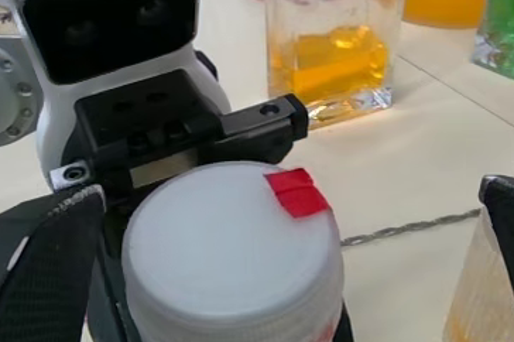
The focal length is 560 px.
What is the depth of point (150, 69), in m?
0.159
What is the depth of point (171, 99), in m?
0.156
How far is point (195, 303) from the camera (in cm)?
9.3
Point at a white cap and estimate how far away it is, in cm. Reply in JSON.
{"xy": [235, 281], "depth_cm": 9.6}
